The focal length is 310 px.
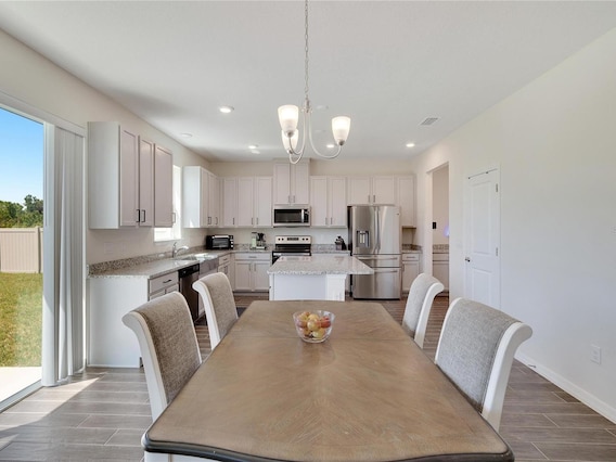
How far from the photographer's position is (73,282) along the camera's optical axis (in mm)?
2687

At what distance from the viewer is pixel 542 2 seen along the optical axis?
6.12 ft

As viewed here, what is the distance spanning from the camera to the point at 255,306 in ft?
6.85

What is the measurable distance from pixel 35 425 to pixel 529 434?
316cm

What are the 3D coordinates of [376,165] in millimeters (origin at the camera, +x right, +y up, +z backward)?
(1357, 1299, -6243)

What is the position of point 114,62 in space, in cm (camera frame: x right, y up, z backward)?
(-155, 135, -249)

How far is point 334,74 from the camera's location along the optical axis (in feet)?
8.92

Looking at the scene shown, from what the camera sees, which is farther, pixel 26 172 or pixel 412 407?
pixel 26 172

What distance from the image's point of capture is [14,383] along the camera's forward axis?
7.88ft

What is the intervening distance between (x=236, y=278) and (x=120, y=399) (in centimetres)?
349

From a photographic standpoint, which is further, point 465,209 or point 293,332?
point 465,209

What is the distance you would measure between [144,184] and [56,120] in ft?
3.16

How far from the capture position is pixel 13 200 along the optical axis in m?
2.32

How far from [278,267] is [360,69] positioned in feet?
6.15

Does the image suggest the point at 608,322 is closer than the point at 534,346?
Yes

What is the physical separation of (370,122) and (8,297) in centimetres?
394

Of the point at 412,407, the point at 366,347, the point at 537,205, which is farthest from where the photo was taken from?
the point at 537,205

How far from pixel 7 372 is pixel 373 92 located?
392 cm

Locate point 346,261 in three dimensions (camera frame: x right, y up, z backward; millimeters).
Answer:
(407, -329, -3356)

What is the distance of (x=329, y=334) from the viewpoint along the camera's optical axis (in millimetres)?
1503

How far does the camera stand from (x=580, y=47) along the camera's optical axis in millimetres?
2348

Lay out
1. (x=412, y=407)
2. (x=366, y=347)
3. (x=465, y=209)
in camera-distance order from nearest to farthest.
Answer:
(x=412, y=407), (x=366, y=347), (x=465, y=209)

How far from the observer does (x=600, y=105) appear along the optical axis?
88.6 inches
